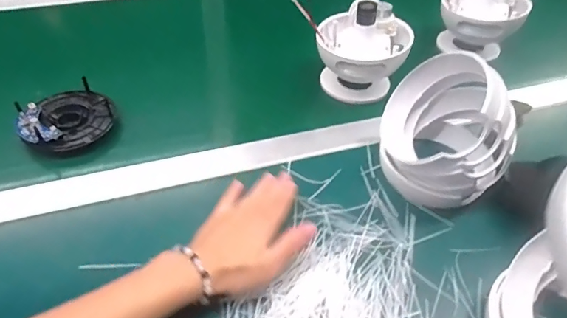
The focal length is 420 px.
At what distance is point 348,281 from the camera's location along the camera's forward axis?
0.371 metres

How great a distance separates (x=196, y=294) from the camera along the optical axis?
0.320 metres

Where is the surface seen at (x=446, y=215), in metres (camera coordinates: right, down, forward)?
(0.164, 0.057, 0.429)

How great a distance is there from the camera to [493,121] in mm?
366

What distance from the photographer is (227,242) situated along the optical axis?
1.161ft

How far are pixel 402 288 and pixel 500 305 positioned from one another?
0.076 metres

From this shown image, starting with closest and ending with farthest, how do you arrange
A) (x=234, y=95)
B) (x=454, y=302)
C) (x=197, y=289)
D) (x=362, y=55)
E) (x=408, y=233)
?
(x=197, y=289)
(x=454, y=302)
(x=408, y=233)
(x=362, y=55)
(x=234, y=95)

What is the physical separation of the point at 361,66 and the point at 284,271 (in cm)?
26.9

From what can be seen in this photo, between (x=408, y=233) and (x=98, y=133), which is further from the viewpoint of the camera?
(x=98, y=133)

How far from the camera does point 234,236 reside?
0.362m

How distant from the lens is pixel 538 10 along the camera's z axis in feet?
3.760

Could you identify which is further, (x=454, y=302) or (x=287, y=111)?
(x=287, y=111)

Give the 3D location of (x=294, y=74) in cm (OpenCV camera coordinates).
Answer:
(2.6, -19.5, 97.5)

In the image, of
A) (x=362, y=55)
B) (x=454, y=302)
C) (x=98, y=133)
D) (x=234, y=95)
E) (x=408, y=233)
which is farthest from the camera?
(x=234, y=95)

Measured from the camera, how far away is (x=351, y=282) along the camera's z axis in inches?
14.61

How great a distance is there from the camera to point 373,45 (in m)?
0.526

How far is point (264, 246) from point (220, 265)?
4.2 cm

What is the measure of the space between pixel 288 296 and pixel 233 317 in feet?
0.156

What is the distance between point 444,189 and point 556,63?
100.6cm

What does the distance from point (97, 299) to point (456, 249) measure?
31.2 centimetres

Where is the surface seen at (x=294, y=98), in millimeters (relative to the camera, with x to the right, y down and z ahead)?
(27, -145, 1013)

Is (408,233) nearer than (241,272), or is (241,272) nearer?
(241,272)

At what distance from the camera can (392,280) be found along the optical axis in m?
0.378
